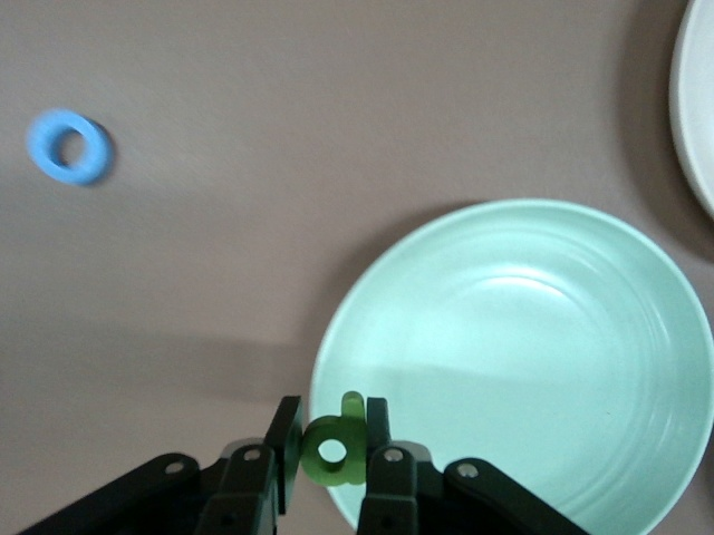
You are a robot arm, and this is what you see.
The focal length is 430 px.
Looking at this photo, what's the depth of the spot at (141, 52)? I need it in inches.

7.9 in

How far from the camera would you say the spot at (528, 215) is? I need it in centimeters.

19.8 cm

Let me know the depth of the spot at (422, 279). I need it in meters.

0.211 m

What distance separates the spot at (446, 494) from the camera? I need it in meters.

0.109 m

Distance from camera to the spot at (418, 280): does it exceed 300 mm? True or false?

False

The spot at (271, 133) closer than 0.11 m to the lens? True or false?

False

